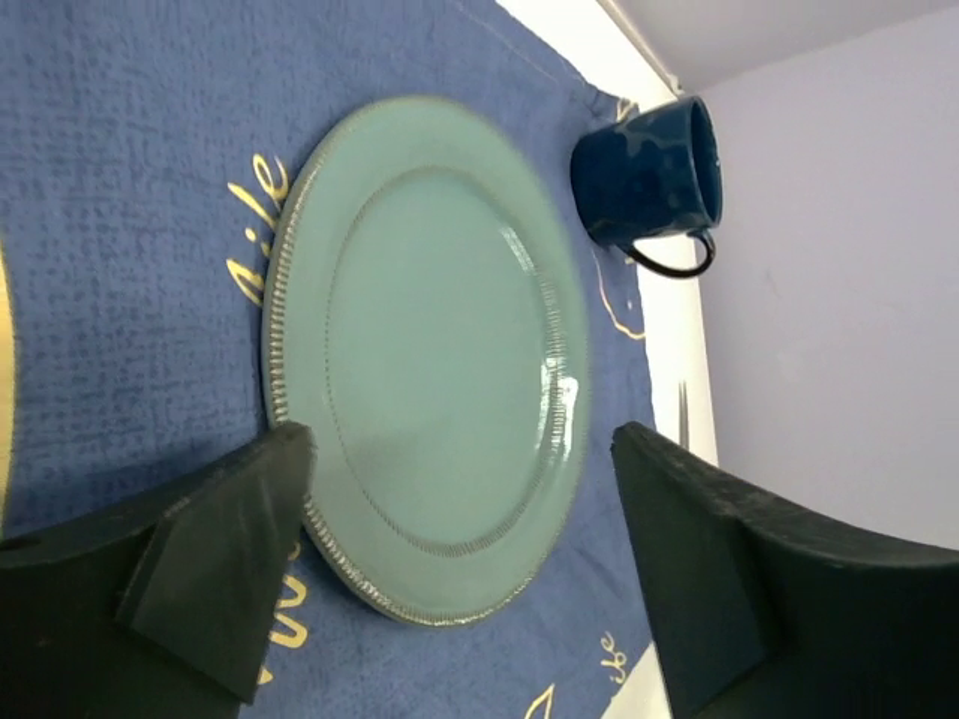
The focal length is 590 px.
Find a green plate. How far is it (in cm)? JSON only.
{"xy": [424, 310], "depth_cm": 24.3}
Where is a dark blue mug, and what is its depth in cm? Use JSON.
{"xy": [648, 180], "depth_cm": 37.5}
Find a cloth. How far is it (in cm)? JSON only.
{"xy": [161, 123], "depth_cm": 15.1}
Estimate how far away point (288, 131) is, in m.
0.184
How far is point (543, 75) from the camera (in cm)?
35.0
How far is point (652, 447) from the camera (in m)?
0.124
